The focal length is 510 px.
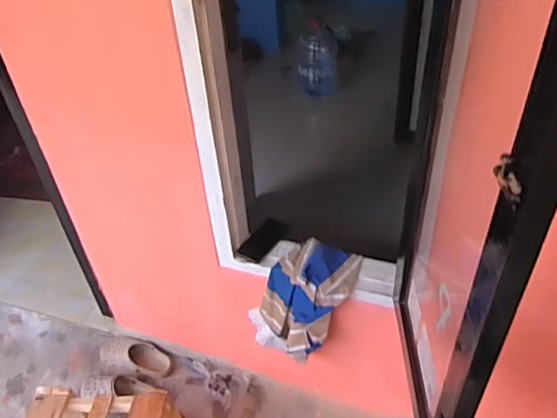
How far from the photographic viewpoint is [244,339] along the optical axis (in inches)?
66.45

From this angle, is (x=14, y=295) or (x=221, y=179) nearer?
(x=221, y=179)

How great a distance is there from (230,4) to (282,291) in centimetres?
107.7

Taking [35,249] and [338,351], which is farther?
[35,249]

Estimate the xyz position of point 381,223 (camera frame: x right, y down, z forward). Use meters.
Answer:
(0.395, 0.056, 1.963)

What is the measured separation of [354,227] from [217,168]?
92.6 cm

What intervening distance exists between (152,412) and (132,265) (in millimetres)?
515

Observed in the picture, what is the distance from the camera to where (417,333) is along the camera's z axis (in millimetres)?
1018

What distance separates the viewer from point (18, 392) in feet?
5.764

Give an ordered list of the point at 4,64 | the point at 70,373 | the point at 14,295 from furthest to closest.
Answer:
the point at 14,295, the point at 70,373, the point at 4,64

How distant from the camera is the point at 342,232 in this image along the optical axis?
199.2 cm

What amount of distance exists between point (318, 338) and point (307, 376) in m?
0.388

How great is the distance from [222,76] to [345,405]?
1.083 metres

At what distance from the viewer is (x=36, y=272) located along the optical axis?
2.208m

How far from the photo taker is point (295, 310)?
52.68 inches

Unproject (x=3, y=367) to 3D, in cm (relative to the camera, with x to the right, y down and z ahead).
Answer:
(-98.2, 56.8, 183.5)

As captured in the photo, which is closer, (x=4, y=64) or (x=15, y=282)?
(x=4, y=64)

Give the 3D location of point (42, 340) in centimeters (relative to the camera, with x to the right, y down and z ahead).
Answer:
(-86.5, 48.1, 188.0)

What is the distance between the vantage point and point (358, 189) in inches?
77.69

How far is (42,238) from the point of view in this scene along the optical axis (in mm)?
2269

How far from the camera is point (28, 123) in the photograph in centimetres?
130.5

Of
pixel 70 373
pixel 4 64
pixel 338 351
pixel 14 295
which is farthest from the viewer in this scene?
pixel 14 295

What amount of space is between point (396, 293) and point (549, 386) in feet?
1.453
